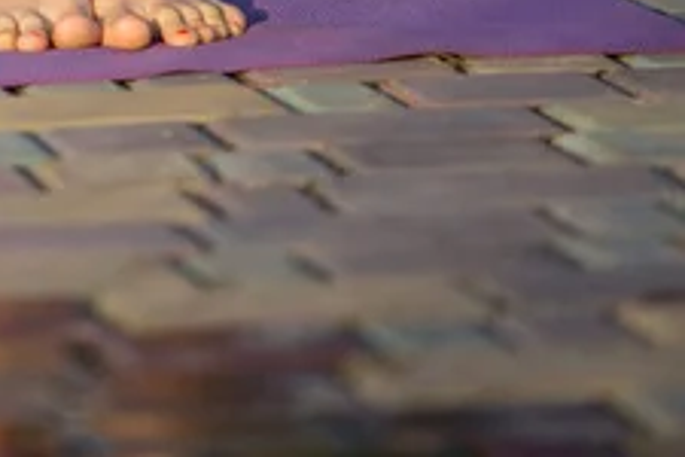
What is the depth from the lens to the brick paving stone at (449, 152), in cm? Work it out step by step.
Edge pixels: (330, 157), (557, 152)
Physical size parallel to the image plane ≈ 21.9 cm
Size in the image = √((557 − 330)² + (157 − 152)²) = 227 px
Focal length ≈ 5940 px
Depth = focal length × physical size / size in the image = 5940 × 21.9 / 227 = 573.1 cm
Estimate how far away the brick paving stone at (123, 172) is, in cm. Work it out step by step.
Edge pixels: (37, 173), (203, 168)
Physical size parallel to the image plane ≈ 15.7 cm
Size in the image = √((203 − 37)² + (173 − 168)²) = 166 px
Depth = focal length × physical size / size in the image = 5940 × 15.7 / 166 = 561.8 cm
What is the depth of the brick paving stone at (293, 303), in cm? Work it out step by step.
Edge pixels: (98, 303), (486, 303)
Physical size parallel to the image plane ≈ 32.3 cm
Size in the image = 486 − 98 = 388 px
Depth = focal length × physical size / size in the image = 5940 × 32.3 / 388 = 494.5 cm
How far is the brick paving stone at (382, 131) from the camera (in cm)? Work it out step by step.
Edge pixels: (211, 127), (554, 127)
Physical size parallel to the image plane ≈ 33.9 cm
Size in the image = 554 − 211 = 343 px
Depth = focal length × physical size / size in the image = 5940 × 33.9 / 343 = 587.1 cm
